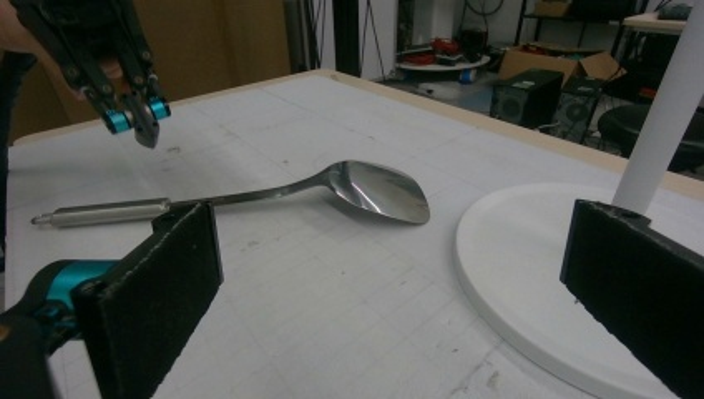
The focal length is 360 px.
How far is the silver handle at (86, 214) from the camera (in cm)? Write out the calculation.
Physical span ≈ 12.9 cm
Opposite edges: (32, 220), (170, 206)
Span in pixels = √((170 - 32)² + (220 - 206)²) = 139 px
Distance from the camera = focal length × physical span / span in pixels = 360 × 12.9 / 139 = 33.4 cm
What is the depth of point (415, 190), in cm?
32.6
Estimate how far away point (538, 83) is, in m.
1.612
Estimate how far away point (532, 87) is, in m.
1.568
